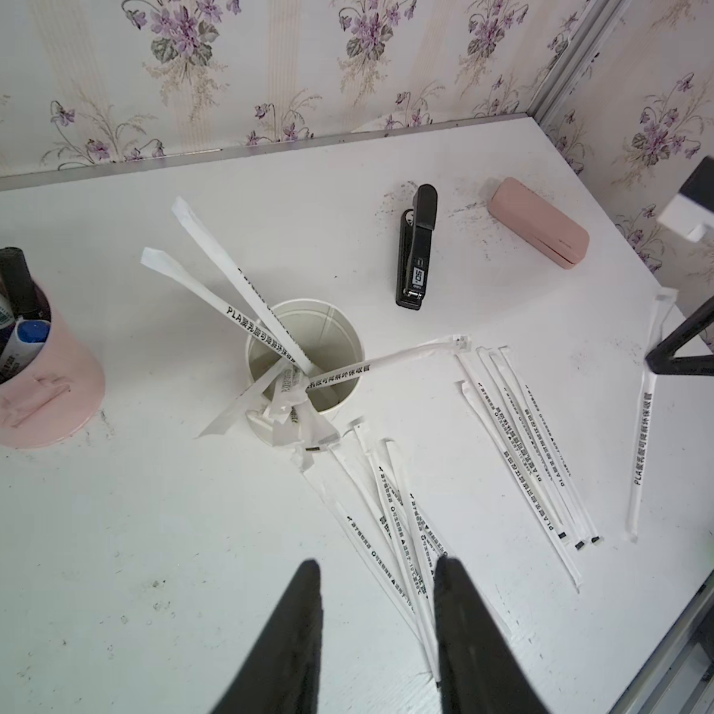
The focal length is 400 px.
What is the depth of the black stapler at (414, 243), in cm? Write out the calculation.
Actual span ≈ 15.1 cm
Opposite edges: (406, 307), (422, 184)
Span in the image = sqrt((422 - 406)^2 + (307 - 184)^2) = 124 px
Depth = focal length * actual span / span in the image = 400 * 15.1 / 124 = 48.7 cm
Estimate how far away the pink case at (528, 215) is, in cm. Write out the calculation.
Actual span ≈ 16.3 cm
Opposite edges: (496, 191), (584, 256)
Span in the image = sqrt((584 - 496)^2 + (256 - 191)^2) = 109 px
Depth = focal length * actual span / span in the image = 400 * 16.3 / 109 = 59.8 cm
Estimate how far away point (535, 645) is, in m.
0.389
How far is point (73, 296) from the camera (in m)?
0.387
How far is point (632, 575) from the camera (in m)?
0.452
